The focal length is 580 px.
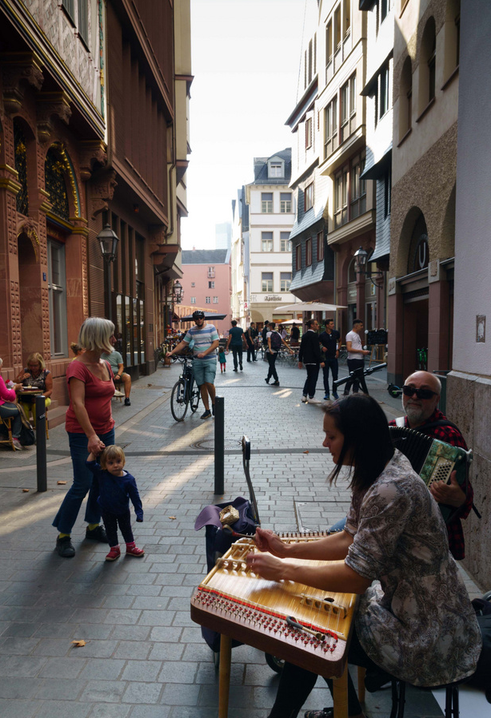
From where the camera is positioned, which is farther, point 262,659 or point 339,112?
point 339,112

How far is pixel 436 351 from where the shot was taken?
41.6 ft

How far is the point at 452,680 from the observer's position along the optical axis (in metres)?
2.18

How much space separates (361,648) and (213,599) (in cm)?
64

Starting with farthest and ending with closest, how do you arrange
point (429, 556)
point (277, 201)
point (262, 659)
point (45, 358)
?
point (277, 201) → point (45, 358) → point (262, 659) → point (429, 556)

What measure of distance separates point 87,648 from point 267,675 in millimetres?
1060

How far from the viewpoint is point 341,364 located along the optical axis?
89.2 ft

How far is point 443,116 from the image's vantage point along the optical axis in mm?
11536

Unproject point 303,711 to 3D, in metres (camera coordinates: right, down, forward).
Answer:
(0.28, 1.74, 2.84)

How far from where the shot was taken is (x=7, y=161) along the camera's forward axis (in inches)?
368

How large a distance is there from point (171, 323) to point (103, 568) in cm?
3784

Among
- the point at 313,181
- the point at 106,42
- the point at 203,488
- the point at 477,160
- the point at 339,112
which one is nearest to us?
the point at 477,160

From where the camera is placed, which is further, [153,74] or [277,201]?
[277,201]

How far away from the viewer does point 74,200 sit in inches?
523

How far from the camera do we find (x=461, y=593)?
2219 mm

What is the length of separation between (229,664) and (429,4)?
13842 millimetres

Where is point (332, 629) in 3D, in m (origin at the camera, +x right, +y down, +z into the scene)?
(0.33, 1.03, 2.19)

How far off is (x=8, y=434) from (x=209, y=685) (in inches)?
253

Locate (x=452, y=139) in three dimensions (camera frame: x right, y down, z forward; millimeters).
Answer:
(3878, -4130, 10976)

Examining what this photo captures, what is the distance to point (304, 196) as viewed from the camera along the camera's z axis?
37.3 meters

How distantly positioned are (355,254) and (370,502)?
20.4 metres

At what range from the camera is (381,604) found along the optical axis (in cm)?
232

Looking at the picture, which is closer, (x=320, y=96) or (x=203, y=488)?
(x=203, y=488)
